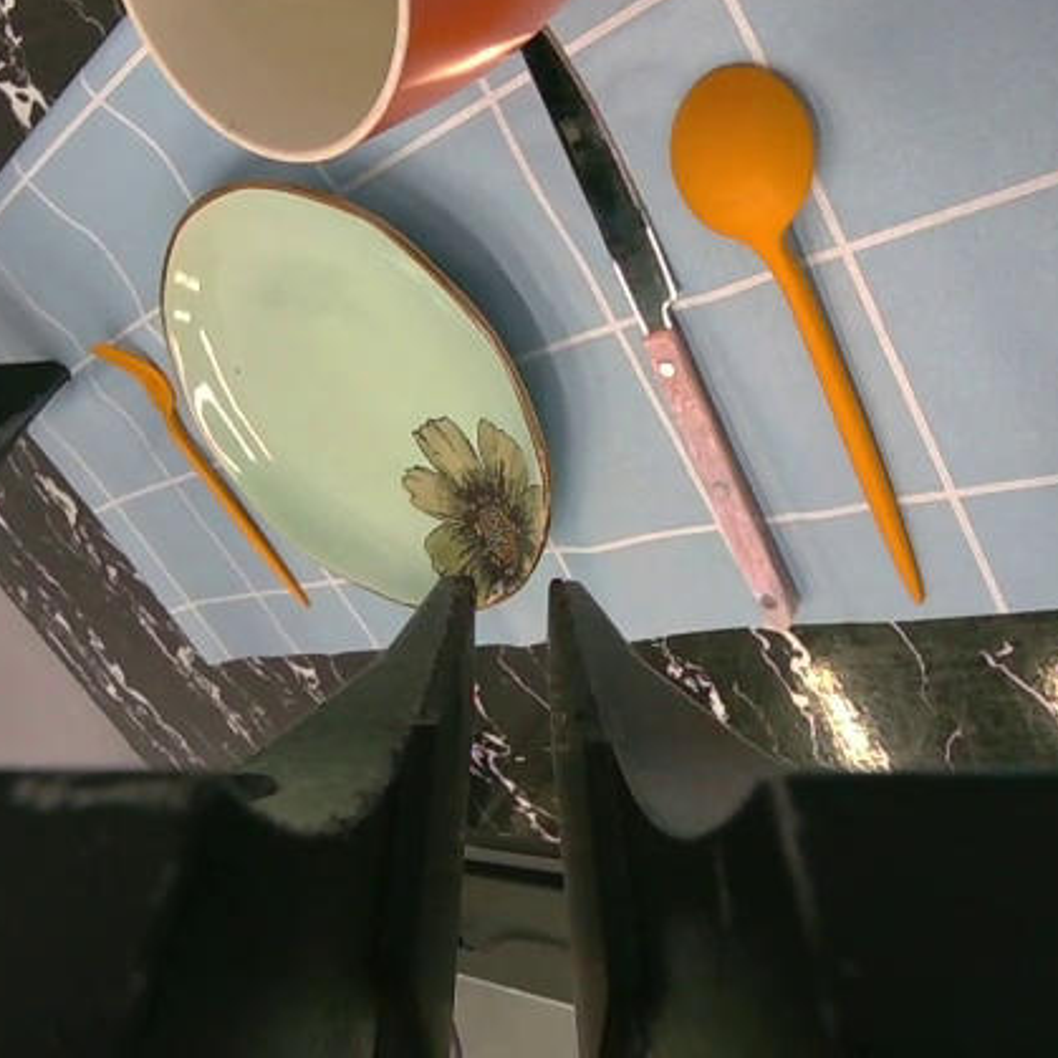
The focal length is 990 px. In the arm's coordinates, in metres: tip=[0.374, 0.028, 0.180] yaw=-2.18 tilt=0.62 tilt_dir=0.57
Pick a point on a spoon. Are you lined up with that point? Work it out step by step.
Spoon: pixel (743, 130)
Where the gripper would land if it went straight down: (860, 213)
Gap right in the picture ≈ -0.031 m
Gap up in the picture ≈ 0.021 m
Picture right, in the arm's axes = (cos(yaw), sin(yaw)) = (cos(-2.18), sin(-2.18)) = (-0.572, -0.820)
Picture up, in the arm's axes = (-sin(yaw), cos(yaw)) = (0.820, -0.572)
Move = gap right × picture right + gap up × picture up = -0.031 × (-0.572, -0.820) + 0.021 × (0.820, -0.572) = (0.035, 0.013) m
New position = tip + move = (0.374, 0.028) + (0.035, 0.013) = (0.409, 0.041) m
Length of the move = √(0.035² + 0.013²) = 0.037 m
Lined up (within 0.02 m)? 0.037 ≥ 0.02, so no
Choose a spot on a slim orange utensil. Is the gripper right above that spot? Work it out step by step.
Slim orange utensil: pixel (142, 369)
Where the gripper would land if it went straight down: (860, 213)
Gap right in the picture ≈ -0.339 m
Gap up in the picture ≈ -0.159 m
Picture right, in the arm's axes = (cos(yaw), sin(yaw)) = (cos(-2.18), sin(-2.18)) = (-0.572, -0.820)
Picture up, in the arm's axes = (-sin(yaw), cos(yaw)) = (0.820, -0.572)
Move = gap right × picture right + gap up × picture up = -0.339 × (-0.572, -0.820) + (-0.159) × (0.820, -0.572) = (0.064, 0.369) m
New position = tip + move = (0.374, 0.028) + (0.064, 0.369) = (0.438, 0.397) m
Length of the move = √(0.064² + 0.369²) = 0.375 m
Lined up (within 0.02 m)? 0.375 ≥ 0.02, so no
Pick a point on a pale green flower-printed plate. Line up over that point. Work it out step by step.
Pale green flower-printed plate: pixel (354, 395)
Where the gripper would land if it went straight down: (860, 213)
Gap right in the picture ≈ -0.189 m
Gap up in the picture ≈ -0.120 m
Picture right, in the arm's axes = (cos(yaw), sin(yaw)) = (cos(-2.18), sin(-2.18)) = (-0.572, -0.820)
Picture up, in the arm's axes = (-sin(yaw), cos(yaw)) = (0.820, -0.572)
Move = gap right × picture right + gap up × picture up = -0.189 × (-0.572, -0.820) + (-0.120) × (0.820, -0.572) = (0.010, 0.224) m
New position = tip + move = (0.374, 0.028) + (0.010, 0.224) = (0.384, 0.252) m
Length of the move = √(0.010² + 0.224²) = 0.224 m
Lined up to begin with (within 0.02 m)? 0.224 ≥ 0.02, so no
